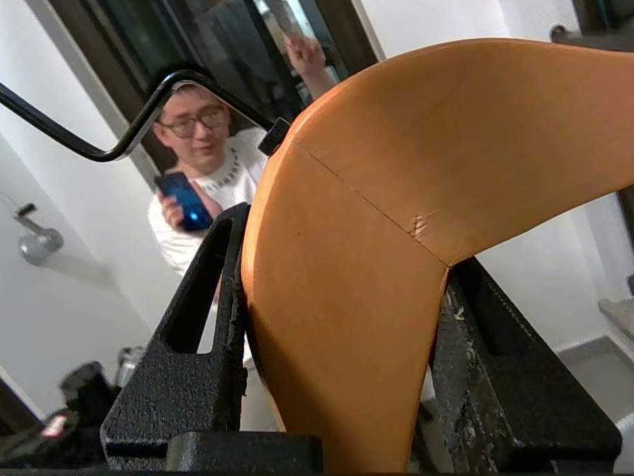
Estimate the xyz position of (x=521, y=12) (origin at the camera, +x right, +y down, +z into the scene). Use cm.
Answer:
(54.0, -59.6, 120.0)

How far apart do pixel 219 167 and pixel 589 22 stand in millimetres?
989

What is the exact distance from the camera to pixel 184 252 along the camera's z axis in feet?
3.70

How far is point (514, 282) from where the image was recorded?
61.23 inches

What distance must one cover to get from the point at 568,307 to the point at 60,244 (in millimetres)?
1669

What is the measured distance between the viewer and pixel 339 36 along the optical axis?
1.32m

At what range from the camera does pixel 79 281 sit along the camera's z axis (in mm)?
1394

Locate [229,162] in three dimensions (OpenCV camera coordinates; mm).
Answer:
(-245, -210, 1227)

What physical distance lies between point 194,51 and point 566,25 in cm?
105.2

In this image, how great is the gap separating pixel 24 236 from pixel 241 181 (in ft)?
2.16

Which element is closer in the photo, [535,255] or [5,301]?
[5,301]

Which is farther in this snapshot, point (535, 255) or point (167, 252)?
point (535, 255)

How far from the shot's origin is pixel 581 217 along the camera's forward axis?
4.387 feet

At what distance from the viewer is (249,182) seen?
1.23 metres

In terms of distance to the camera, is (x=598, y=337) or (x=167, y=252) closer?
(x=167, y=252)

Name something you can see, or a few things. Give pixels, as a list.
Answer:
- blue phone (185,201)
- hanger (404,192)

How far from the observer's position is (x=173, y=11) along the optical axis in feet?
4.44

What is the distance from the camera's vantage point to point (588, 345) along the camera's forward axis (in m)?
1.61
